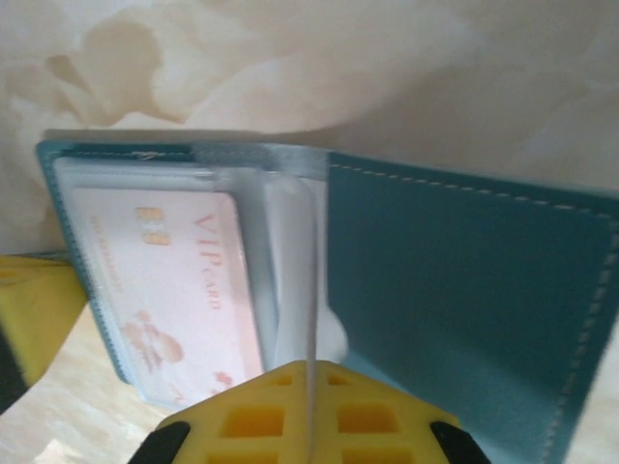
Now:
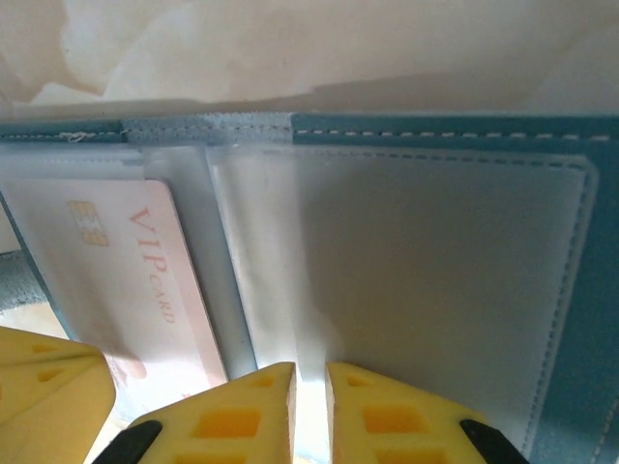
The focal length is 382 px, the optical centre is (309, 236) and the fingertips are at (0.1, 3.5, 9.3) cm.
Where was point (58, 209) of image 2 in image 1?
[125, 214]
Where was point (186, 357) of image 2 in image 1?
[224, 340]
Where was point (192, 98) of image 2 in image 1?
[264, 129]
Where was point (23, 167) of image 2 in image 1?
[97, 181]
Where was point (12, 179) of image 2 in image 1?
[83, 188]
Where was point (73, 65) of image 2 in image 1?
[160, 99]
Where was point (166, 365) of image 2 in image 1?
[204, 349]
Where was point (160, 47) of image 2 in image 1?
[245, 89]
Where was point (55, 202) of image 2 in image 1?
[123, 208]
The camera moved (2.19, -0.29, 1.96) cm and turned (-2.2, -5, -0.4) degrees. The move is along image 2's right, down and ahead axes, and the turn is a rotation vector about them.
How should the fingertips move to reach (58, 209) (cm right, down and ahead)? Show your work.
In image 1: (125, 214)
Lens distortion: small
With the camera's turn undone = (125, 214) rotated by (2.2, 5, 0.4) degrees = (164, 199)
Disparity in x = 164 − 58 = 106 px
Pixels from centre = 164 − 309 = -145 px
Depth = (focal length × move right − pixels from centre × move ahead) / disparity = (382 × 2.19 − (-145) × 1.96) / 106 = (836.58 − (-284.2)) / 106 = 1120.78 / 106 = 10.6 cm
Right of the camera = (x − centre x) × depth / focal length = (58 − 309) × 10.6 / 382 = -7.0 cm
Down from the camera = (y − centre y) × depth / focal length = (209 − 236) × 10.6 / 382 = -0.7 cm
Offset = (right, down, depth) − fingertips = (-7.0, -0.7, 10.6) − (0.1, 3.5, 9.3) = (-7.1, -4.2, 1.3) cm
Between the fingers? no
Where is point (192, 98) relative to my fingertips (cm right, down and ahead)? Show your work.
In image 1: (264, 129)
Lens distortion: small
With the camera's turn undone = (264, 129) rotated by (2.2, 5, 0.4) degrees = (298, 114)
Disparity in x = 298 − 192 = 106 px
Pixels from centre = 298 − 309 = -11 px
Depth = (focal length × move right − pixels from centre × move ahead) / disparity = (382 × 2.19 − (-11) × 1.96) / 106 = (836.58 − (-21.56)) / 106 = 858.14 / 106 = 8.1 cm
Right of the camera = (x − centre x) × depth / focal length = (192 − 309) × 8.1 / 382 = -2.5 cm
Down from the camera = (y − centre y) × depth / focal length = (98 − 236) × 8.1 / 382 = -2.9 cm
Offset = (right, down, depth) − fingertips = (-2.5, -2.9, 8.1) − (0.1, 3.5, 9.3) = (-2.6, -6.4, -1.2) cm
Between the fingers? no
